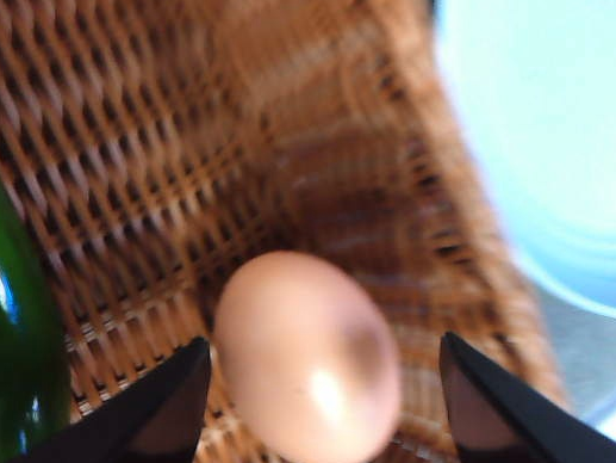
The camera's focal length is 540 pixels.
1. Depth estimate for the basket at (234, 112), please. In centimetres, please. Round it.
16 centimetres.
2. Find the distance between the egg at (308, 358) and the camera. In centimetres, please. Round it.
13 centimetres.
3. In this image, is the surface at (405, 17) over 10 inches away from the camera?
No.
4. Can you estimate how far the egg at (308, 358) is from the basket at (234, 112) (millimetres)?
73 millimetres.
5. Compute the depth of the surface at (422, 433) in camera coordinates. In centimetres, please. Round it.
16 centimetres.
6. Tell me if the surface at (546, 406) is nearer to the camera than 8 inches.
Yes.
